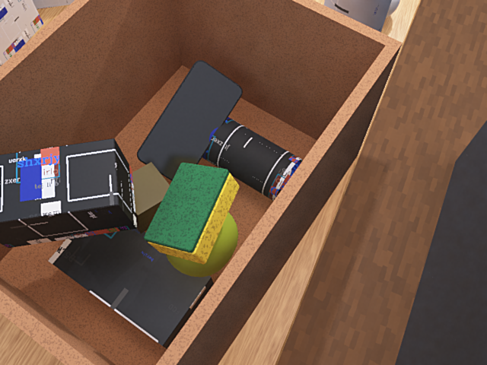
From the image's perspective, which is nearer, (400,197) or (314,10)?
(314,10)

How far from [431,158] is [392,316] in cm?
49.6

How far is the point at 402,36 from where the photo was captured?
78.0cm

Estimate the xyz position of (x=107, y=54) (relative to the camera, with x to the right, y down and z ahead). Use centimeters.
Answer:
(-15.7, -14.8, 58.8)

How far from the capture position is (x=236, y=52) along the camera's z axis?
25.42 inches

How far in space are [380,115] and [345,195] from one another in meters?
0.301

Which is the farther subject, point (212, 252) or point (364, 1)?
point (364, 1)

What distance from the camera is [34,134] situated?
55.2cm

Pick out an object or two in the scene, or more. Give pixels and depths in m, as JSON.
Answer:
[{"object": "phone", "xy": [189, 119], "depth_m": 0.623}, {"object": "sponge", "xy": [192, 212], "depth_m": 0.477}]

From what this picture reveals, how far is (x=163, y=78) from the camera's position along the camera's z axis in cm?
72.8

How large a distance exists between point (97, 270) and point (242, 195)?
0.202m

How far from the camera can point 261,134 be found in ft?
2.292

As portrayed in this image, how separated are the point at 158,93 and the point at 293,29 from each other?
0.256m

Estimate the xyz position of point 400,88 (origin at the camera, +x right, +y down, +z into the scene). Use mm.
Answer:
(502, -301, 1627)

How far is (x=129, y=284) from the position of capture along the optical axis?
22.24 inches

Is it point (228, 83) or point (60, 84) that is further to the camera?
point (228, 83)

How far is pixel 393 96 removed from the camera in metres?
1.614

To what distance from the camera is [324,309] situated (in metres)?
1.315
